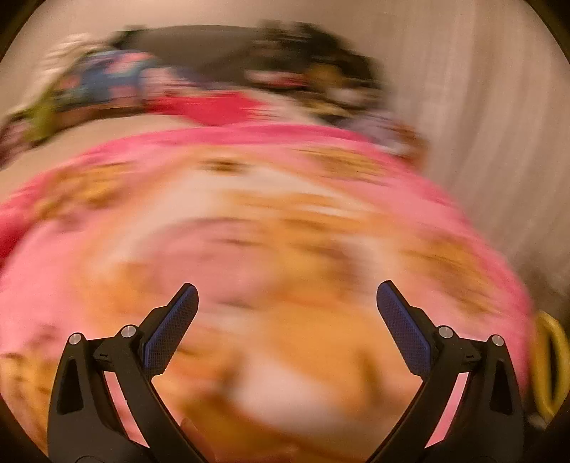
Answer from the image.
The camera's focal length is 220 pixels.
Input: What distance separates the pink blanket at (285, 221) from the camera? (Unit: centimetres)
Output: 29.9 cm
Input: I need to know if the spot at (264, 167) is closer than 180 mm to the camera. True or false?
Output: false
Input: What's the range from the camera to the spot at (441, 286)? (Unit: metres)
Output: 0.239 m
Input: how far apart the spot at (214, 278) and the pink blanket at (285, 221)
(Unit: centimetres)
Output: 12.7 cm
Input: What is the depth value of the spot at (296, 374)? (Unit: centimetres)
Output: 15.3 cm
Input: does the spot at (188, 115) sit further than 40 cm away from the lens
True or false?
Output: true
